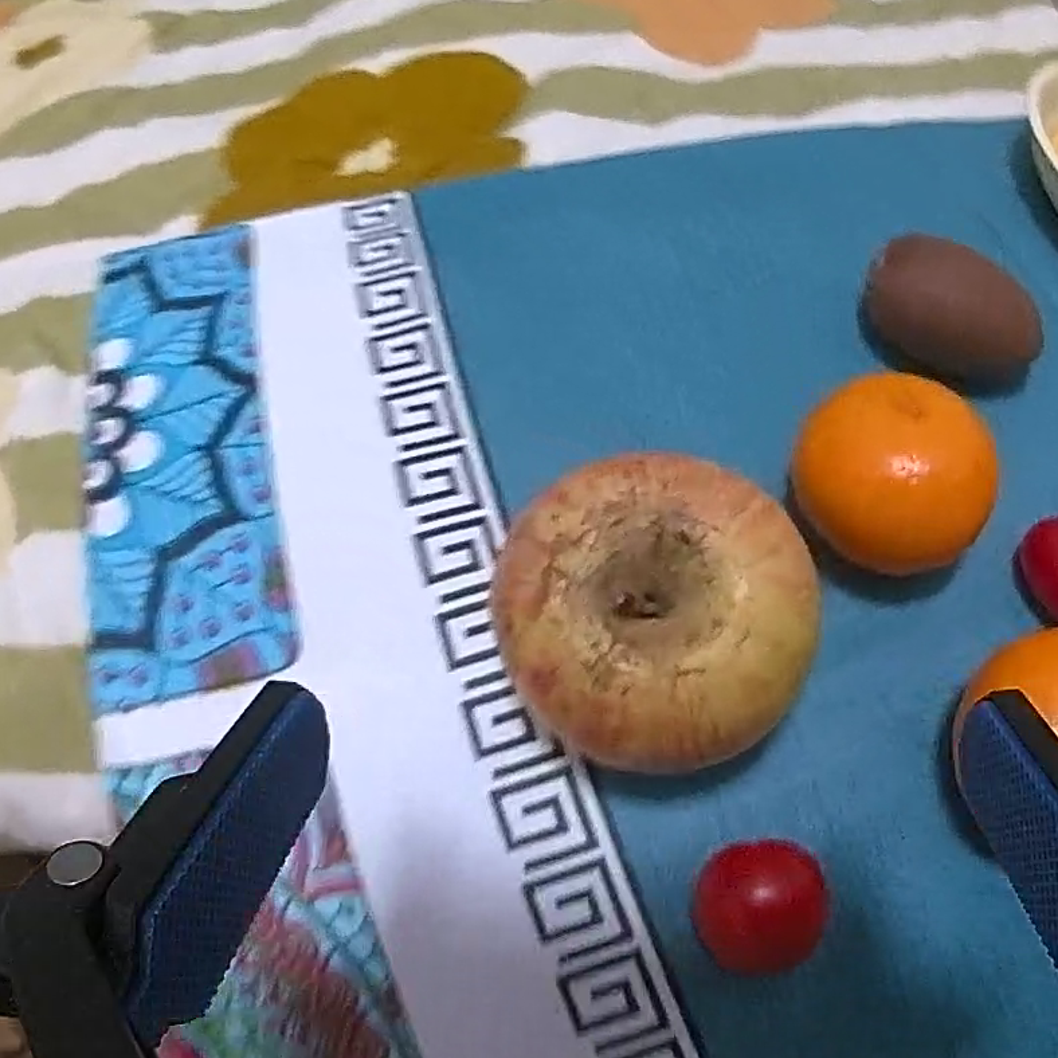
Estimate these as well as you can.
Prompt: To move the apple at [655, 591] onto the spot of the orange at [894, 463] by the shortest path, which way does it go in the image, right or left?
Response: Right.

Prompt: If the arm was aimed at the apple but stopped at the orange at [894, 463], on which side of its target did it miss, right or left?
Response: Right.

